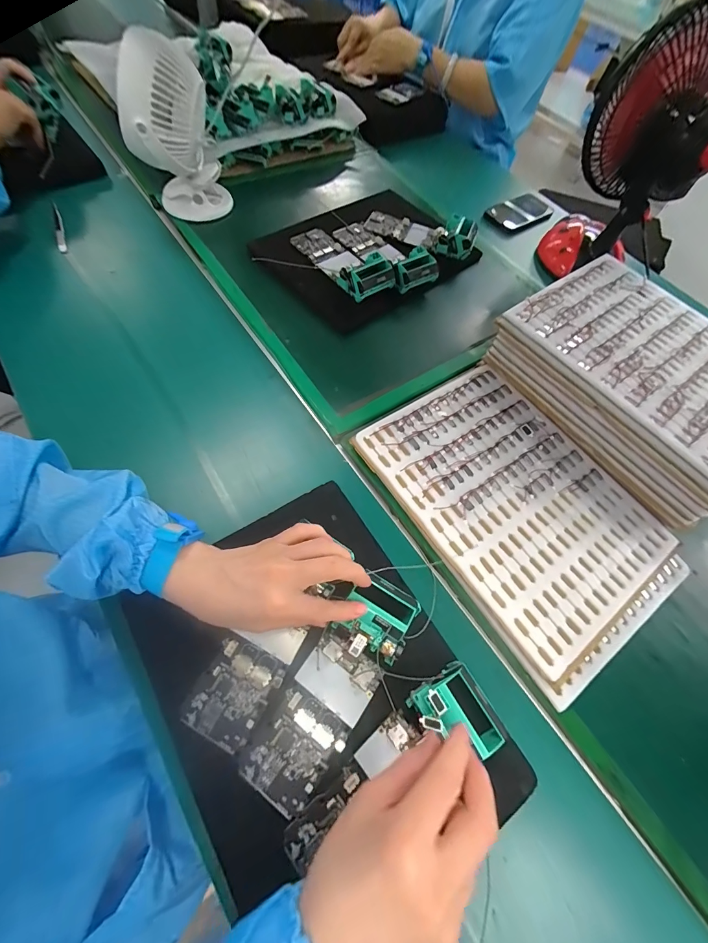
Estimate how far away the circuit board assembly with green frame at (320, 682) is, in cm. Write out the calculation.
Opposite edges: (401, 589), (261, 794)
Physical span ≈ 22.4 cm
Apparent span = √((401 − 261)² + (794 − 589)²) = 248 px
Focal length ≈ 360 px
Distance from the camera = focal length × physical span / apparent span = 360 × 22.4 / 248 = 32.5 cm
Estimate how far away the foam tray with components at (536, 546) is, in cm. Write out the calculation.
Opposite edges: (396, 410), (612, 626)
Physical span ≈ 36.0 cm
Apparent span = √((612 − 396)² + (626 − 410)²) = 305 px
Distance from the camera = focal length × physical span / apparent span = 360 × 36.0 / 305 = 42.5 cm
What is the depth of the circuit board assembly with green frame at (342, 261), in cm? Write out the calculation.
Opposite edges: (312, 228), (384, 290)
Physical span ≈ 15.0 cm
Apparent span = √((384 − 312)² + (290 − 228)²) = 95 px
Distance from the camera = focal length × physical span / apparent span = 360 × 15.0 / 95 = 56.8 cm
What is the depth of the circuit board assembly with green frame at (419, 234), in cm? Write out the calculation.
Opposite edges: (367, 217), (475, 242)
Physical span ≈ 19.5 cm
Apparent span = √((475 − 367)² + (242 − 217)²) = 111 px
Distance from the camera = focal length × physical span / apparent span = 360 × 19.5 / 111 = 63.2 cm
